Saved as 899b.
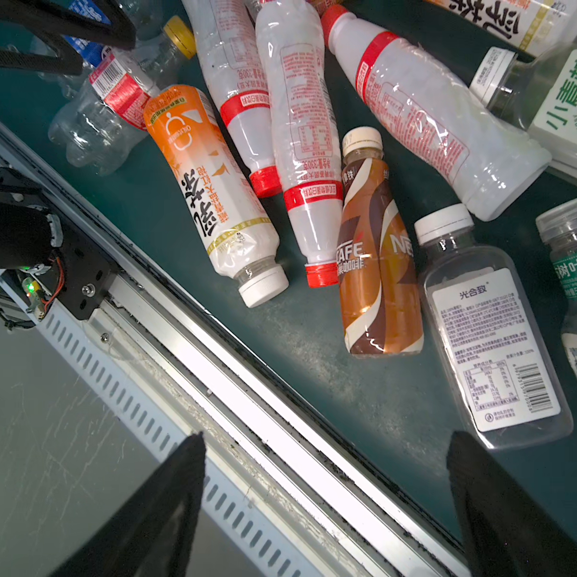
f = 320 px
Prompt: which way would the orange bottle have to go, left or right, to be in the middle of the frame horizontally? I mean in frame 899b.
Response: left

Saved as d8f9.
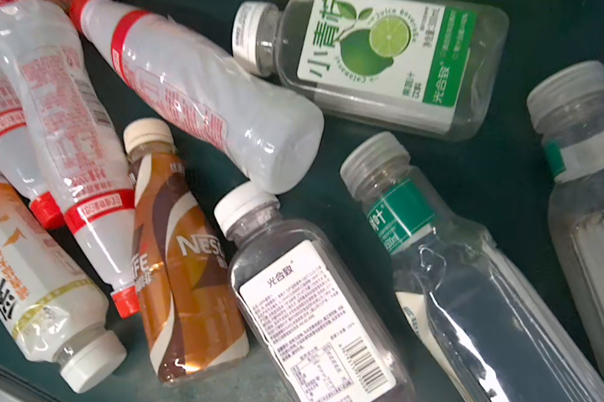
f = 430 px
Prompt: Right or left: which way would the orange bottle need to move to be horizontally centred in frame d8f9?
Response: right

